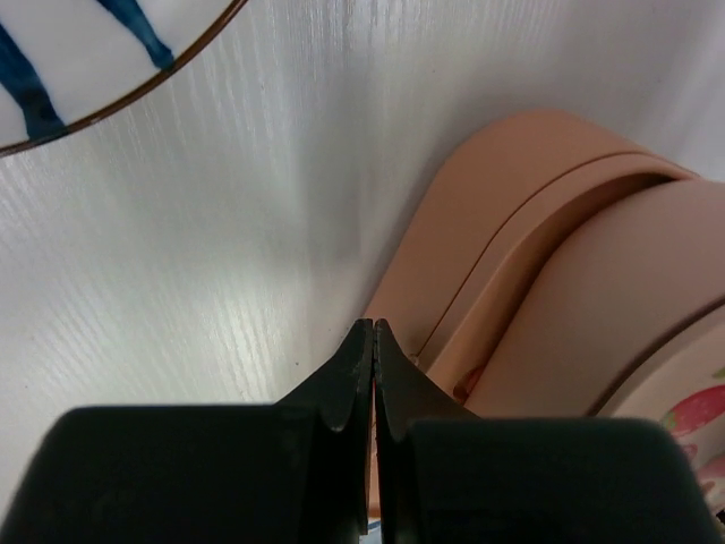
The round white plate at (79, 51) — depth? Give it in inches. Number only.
4
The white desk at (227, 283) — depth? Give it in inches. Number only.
6
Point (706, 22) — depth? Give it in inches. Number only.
6
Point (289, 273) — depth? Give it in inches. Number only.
6
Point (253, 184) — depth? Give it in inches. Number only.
5
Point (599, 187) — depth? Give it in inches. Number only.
5
